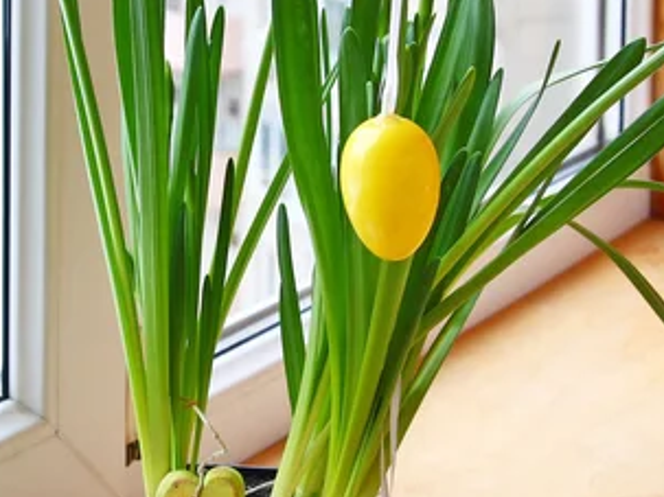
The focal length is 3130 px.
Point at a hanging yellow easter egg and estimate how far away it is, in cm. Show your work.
Position in the image: (391, 185)
Opposite edges: (386, 114), (395, 259)
Apparent span = √((395 - 386)² + (259 - 114)²) = 145 px
True span ≈ 5.4 cm
Depth = focal length · true span / apparent span = 3130 · 5.4 / 145 = 116.6 cm
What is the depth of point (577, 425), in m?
1.702
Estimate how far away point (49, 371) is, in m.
1.470
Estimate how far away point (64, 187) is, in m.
1.449
